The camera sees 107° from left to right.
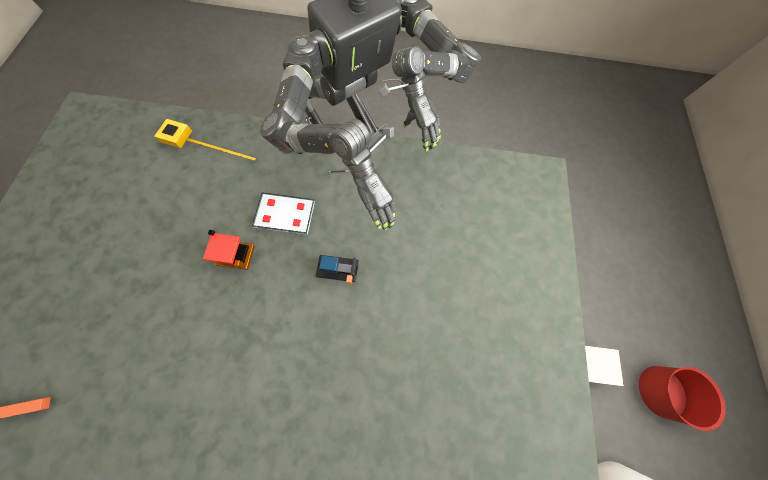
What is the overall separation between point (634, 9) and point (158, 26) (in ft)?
12.374

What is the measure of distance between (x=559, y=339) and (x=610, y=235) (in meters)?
1.444

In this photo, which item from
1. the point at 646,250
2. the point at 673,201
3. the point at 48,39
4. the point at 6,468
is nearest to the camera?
the point at 6,468

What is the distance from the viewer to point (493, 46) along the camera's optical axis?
2523 mm

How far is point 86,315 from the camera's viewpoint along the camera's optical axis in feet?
3.019

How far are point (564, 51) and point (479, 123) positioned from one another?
1158 millimetres

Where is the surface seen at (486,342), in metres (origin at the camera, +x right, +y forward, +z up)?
(0.342, 0.958, -0.342)

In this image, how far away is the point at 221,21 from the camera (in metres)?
2.447

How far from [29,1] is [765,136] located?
5.446 metres

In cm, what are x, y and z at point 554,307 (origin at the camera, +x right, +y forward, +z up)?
(59.9, 100.9, -23.7)

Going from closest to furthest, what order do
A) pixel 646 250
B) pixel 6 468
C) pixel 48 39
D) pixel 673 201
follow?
pixel 6 468 → pixel 646 250 → pixel 673 201 → pixel 48 39

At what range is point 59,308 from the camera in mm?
923

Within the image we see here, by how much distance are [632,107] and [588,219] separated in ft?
3.916

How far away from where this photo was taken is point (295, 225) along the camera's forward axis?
3.412ft

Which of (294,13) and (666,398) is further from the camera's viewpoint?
(294,13)

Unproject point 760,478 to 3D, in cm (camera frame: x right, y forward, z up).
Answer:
(203.4, 155.3, -128.9)

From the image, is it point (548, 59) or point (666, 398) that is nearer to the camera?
point (666, 398)

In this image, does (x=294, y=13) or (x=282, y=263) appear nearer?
(x=282, y=263)

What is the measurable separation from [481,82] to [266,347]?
2.498m

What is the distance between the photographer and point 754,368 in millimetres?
1741

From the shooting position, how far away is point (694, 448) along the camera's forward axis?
5.194 ft

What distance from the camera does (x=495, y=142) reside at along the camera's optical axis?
218.6cm

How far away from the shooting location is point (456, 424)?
2.873ft
